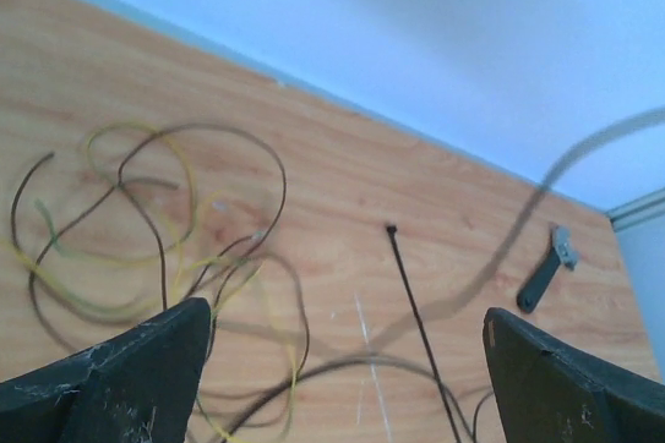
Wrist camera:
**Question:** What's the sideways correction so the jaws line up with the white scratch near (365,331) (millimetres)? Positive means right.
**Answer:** 13

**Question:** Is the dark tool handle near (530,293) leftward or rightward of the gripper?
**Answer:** right

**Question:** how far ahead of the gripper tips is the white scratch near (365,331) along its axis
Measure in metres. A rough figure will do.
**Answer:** 0.11

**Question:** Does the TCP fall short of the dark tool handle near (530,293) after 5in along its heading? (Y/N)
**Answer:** Y

